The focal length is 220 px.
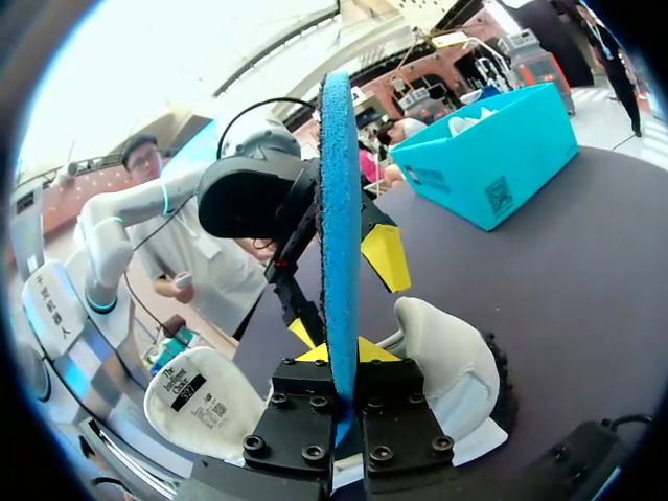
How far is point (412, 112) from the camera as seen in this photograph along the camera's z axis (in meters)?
4.14

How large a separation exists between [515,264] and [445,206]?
0.731 ft

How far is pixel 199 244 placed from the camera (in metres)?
0.77

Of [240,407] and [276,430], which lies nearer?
[276,430]

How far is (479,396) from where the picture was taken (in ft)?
0.24

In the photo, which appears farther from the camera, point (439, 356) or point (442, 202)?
point (442, 202)

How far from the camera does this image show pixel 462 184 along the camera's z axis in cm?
25.2

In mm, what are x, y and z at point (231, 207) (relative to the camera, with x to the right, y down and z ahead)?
(-80, -33, 156)

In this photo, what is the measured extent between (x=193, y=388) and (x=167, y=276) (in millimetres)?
858

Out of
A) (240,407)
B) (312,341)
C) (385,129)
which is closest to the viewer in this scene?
(240,407)

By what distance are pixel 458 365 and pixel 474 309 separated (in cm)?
14.5

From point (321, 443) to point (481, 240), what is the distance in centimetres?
30.5

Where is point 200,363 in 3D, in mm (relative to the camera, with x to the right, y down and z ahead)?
(-92, 75, 115)

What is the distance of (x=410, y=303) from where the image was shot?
0.09 m

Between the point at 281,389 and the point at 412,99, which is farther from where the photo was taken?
the point at 412,99

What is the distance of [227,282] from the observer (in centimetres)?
82.3

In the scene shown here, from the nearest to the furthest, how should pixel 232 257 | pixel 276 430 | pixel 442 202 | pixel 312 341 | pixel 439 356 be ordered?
1. pixel 276 430
2. pixel 439 356
3. pixel 312 341
4. pixel 442 202
5. pixel 232 257

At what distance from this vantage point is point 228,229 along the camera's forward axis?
168 millimetres

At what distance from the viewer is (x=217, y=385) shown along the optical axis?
119mm

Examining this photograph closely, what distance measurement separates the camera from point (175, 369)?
101 mm

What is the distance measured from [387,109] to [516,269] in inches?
286.00

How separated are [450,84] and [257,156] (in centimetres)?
721.9

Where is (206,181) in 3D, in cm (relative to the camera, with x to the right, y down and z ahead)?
(-9.5, -5.1, 13.8)
